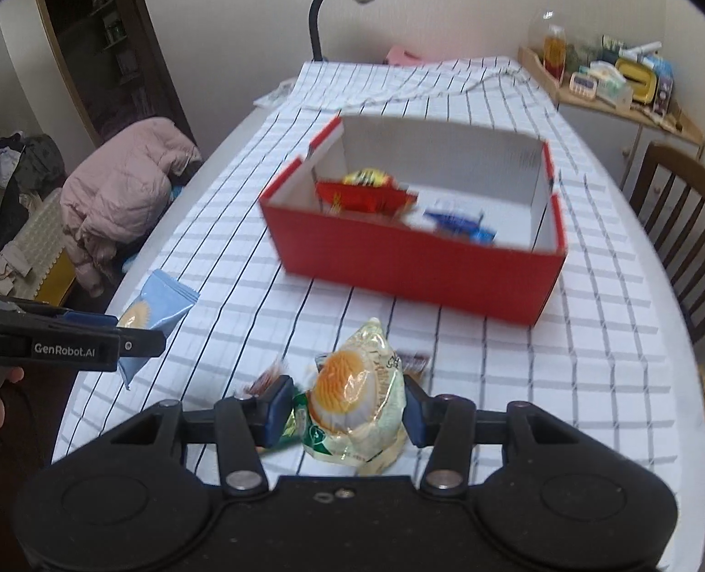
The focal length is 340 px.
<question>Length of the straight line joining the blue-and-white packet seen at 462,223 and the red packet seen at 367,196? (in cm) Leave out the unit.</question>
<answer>11</answer>
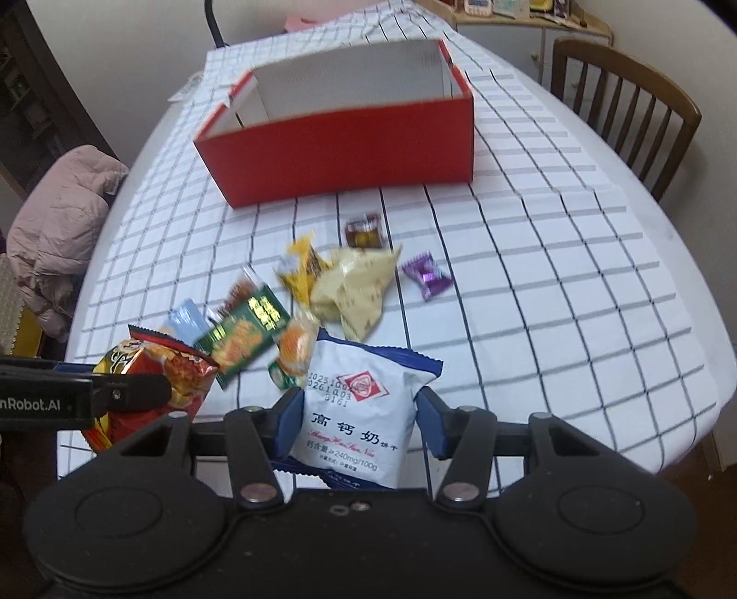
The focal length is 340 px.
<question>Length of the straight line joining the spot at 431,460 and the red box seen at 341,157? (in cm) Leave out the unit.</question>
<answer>29</answer>
